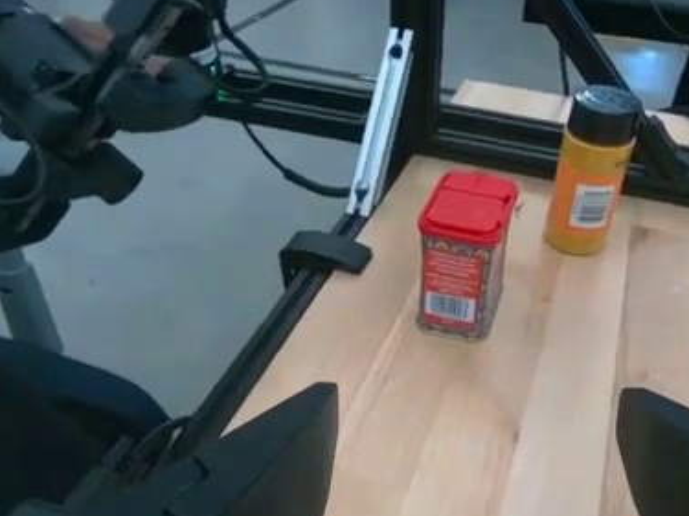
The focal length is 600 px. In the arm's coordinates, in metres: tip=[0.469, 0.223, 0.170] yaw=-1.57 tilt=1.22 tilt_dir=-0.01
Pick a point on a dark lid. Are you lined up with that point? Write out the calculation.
Dark lid: at (605, 112)
Going straight down, the gripper lands: below the image
Gap right in the image ≈ 0.098 m
Gap up in the image ≈ 0.293 m
Image right, in the arm's axes = (cos(yaw), sin(yaw)) = (cos(-1.57), sin(-1.57)) = (0.001, -1.000)
Image up, in the arm's axes = (-sin(yaw), cos(yaw)) = (1.000, 0.001)
Move = gap right × image right + gap up × image up = 0.098 × (0.001, -1.000) + 0.293 × (1.000, 0.001) = (0.293, -0.098) m
Goal = tip + move = (0.469, 0.223) + (0.293, -0.098) = (0.762, 0.125) m
Distance to move = √(0.293² + (-0.098)²) = 0.309 m
Lined up (within 0.02 m)? 0.309 ≥ 0.02, so no
